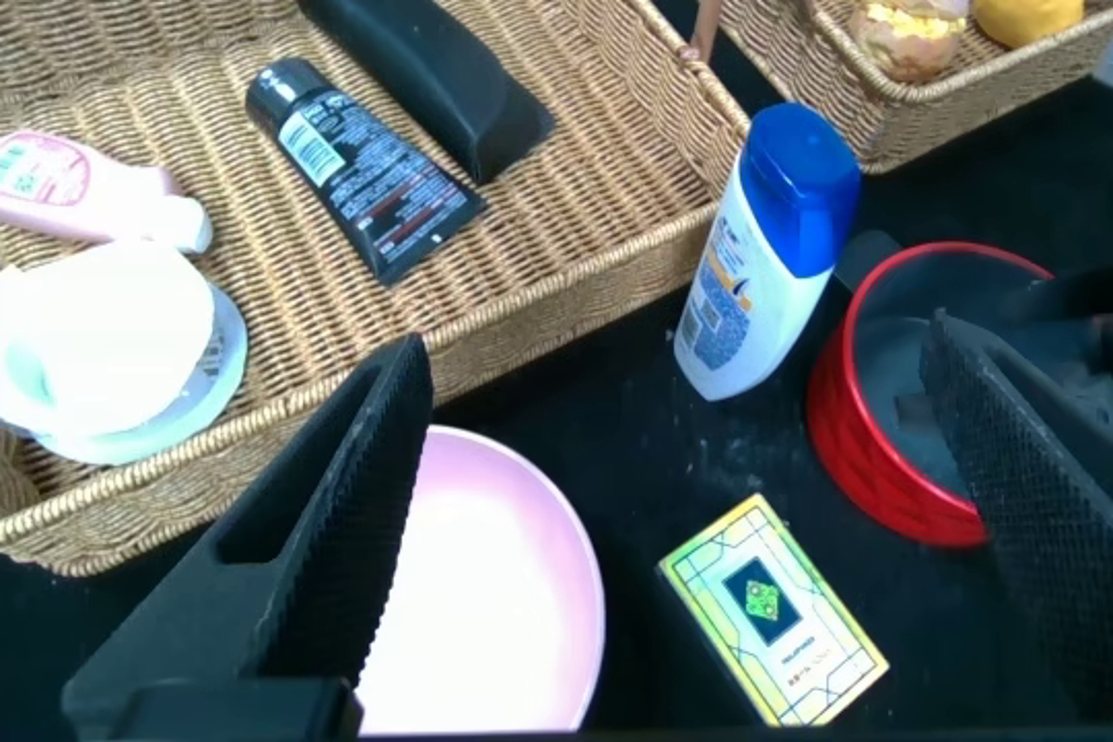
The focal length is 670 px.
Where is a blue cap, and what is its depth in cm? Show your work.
Location: (796, 161)
Edges: (767, 110), (838, 252)
Size in pixels = √((838 − 767)² + (252 − 110)²) = 159 px
Actual size ≈ 5.6 cm
Distance from the camera = focal length × actual size ÷ size in pixels = 670 × 5.6 ÷ 159 = 23.6 cm
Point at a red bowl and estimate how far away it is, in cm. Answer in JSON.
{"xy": [879, 477], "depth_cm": 30.9}
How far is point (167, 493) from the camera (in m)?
0.275
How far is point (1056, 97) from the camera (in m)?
0.497
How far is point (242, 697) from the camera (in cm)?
6.0
